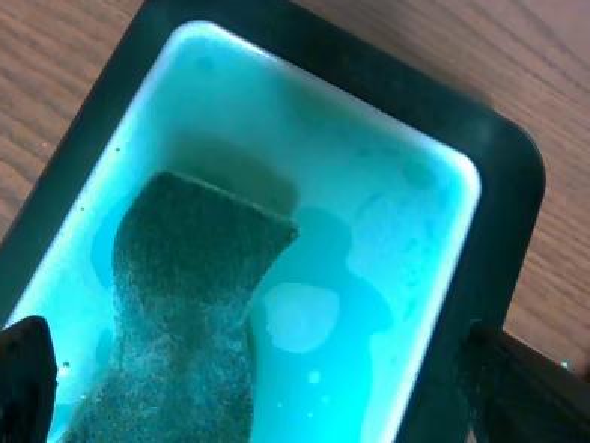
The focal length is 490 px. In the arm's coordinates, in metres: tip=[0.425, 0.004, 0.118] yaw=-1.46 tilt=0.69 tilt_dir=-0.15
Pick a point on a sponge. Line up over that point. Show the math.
Sponge: pixel (200, 241)
Where the gripper would land: (203, 311)
Error right in the image: about -0.002 m
Error up in the image: about 0.025 m
Image right, in the arm's axes = (cos(yaw), sin(yaw)) = (cos(-1.46), sin(-1.46)) = (0.111, -0.994)
Image up, in the arm's axes = (-sin(yaw), cos(yaw)) = (0.994, 0.111)
Move = error right * image right + error up * image up = -0.002 * (0.111, -0.994) + 0.025 * (0.994, 0.111) = (0.025, 0.005) m
New position = tip + move = (0.425, 0.004) + (0.025, 0.005) = (0.450, 0.009) m
Distance to move = sqrt(0.025^2 + 0.005^2) = 0.025 m
Lined up before the move (within 0.02 m)? 0.025 >= 0.02, so no
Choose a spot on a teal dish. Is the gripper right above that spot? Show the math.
Teal dish: pixel (244, 98)
Where the gripper would land: (203, 311)
Error right in the image: about 0.019 m
Error up in the image: about 0.095 m
Image right, in the arm's axes = (cos(yaw), sin(yaw)) = (cos(-1.46), sin(-1.46)) = (0.111, -0.994)
Image up, in the arm's axes = (-sin(yaw), cos(yaw)) = (0.994, 0.111)
Move = error right * image right + error up * image up = 0.019 * (0.111, -0.994) + 0.095 * (0.994, 0.111) = (0.097, -0.008) m
New position = tip + move = (0.425, 0.004) + (0.097, -0.008) = (0.522, -0.004) m
Distance to move = sqrt(0.097^2 + (-0.008)^2) = 0.097 m
Lined up (within 0.02 m)? 0.097 >= 0.02, so no
